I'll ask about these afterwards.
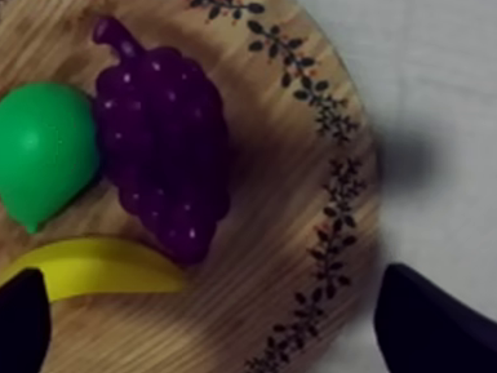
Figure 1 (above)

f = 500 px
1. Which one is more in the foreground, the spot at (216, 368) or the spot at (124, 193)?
spot at (124, 193)
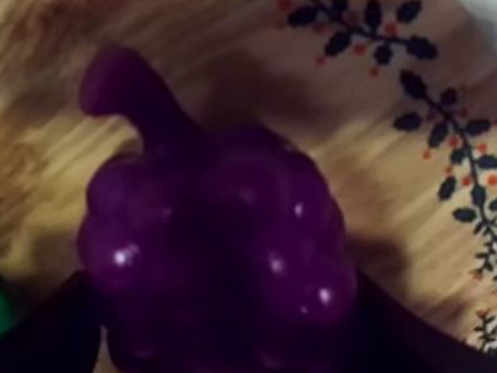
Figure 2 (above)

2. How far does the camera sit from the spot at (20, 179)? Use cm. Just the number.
15.0
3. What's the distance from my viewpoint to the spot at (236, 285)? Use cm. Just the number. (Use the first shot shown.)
29.9
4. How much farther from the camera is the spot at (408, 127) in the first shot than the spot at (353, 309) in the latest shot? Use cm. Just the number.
15.8
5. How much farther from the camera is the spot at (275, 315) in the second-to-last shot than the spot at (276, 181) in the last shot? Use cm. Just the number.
19.5
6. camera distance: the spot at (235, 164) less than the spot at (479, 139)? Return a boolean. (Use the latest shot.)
True
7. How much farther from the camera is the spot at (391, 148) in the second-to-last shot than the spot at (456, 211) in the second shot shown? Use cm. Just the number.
13.0
